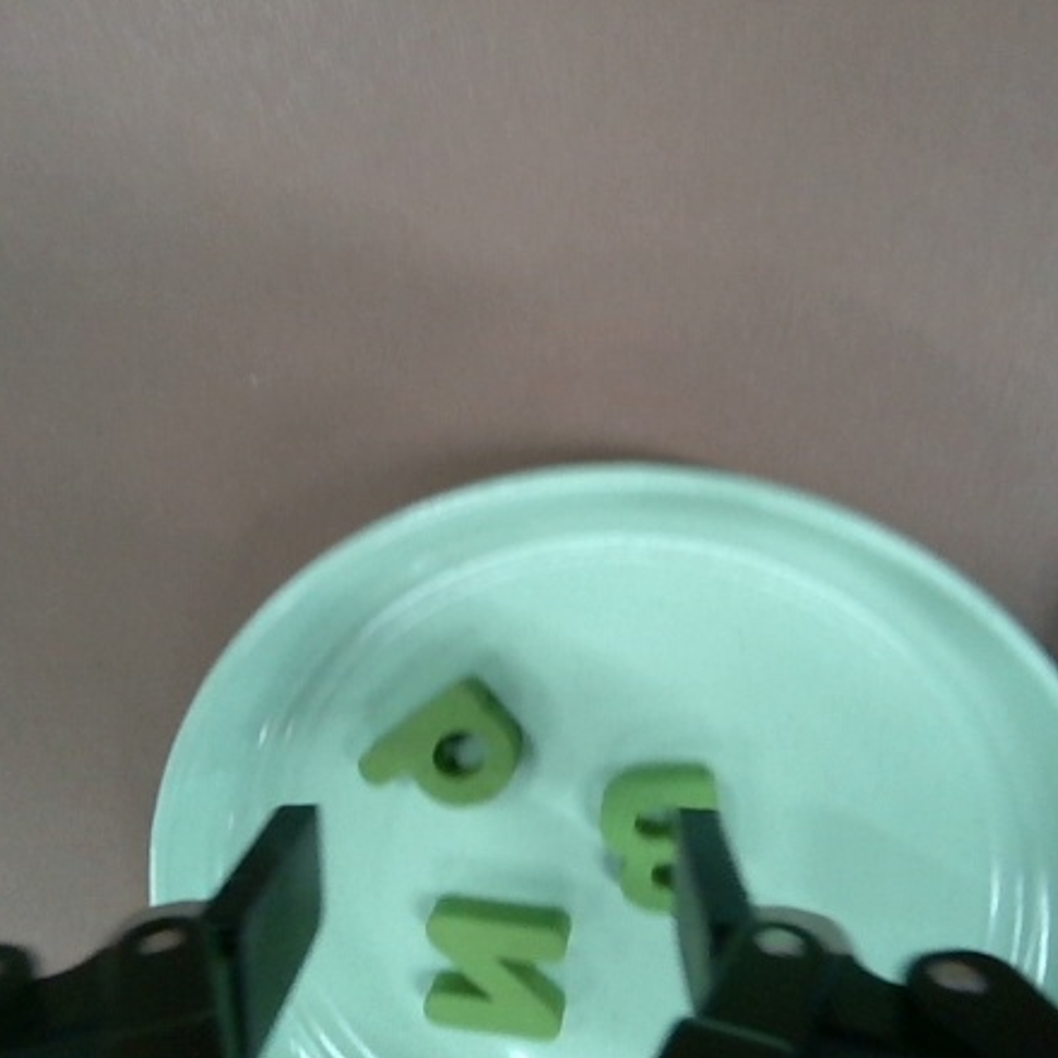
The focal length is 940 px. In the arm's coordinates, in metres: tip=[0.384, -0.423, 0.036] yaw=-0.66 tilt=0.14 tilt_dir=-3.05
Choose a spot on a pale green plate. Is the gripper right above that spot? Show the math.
Pale green plate: pixel (931, 667)
Going straight down, the gripper lands at: (525, 783)
Error right in the picture ≈ 0.082 m
Error up in the picture ≈ 0.030 m
Picture right, in the arm's axes = (cos(yaw), sin(yaw)) = (cos(-0.66), sin(-0.66)) = (0.790, -0.613)
Picture up, in the arm's axes = (-sin(yaw), cos(yaw)) = (0.613, 0.790)
Move = error right · picture right + error up · picture up = 0.082 · (0.790, -0.613) + 0.030 · (0.613, 0.790) = (0.083, -0.027) m
New position = tip + move = (0.384, -0.423) + (0.083, -0.027) = (0.467, -0.450) m
Distance to move = √(0.083² + (-0.027)²) = 0.087 m
Lined up (within 0.02 m)? 0.087 ≥ 0.02, so no
